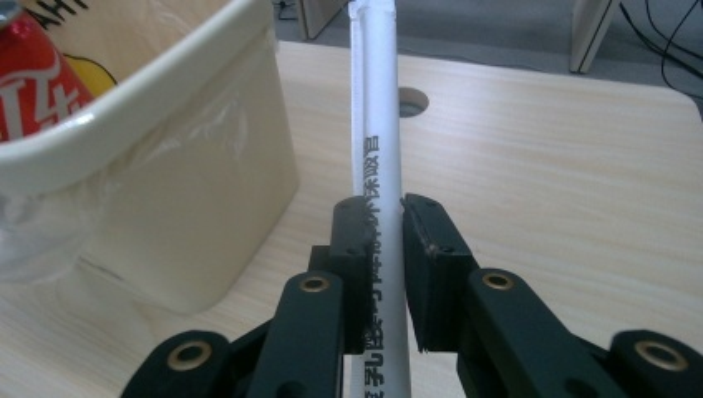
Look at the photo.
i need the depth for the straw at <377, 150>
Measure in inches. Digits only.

4.2

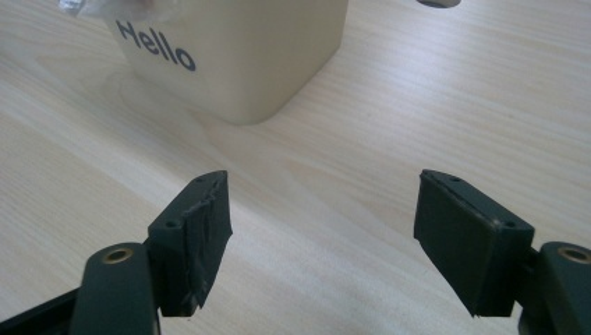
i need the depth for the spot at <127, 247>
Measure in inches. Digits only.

2.6

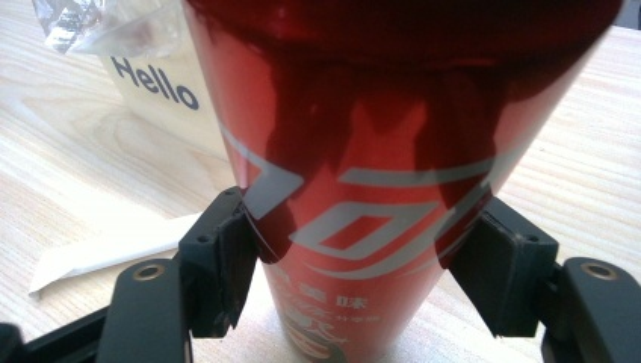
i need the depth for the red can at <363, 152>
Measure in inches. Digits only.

1.7

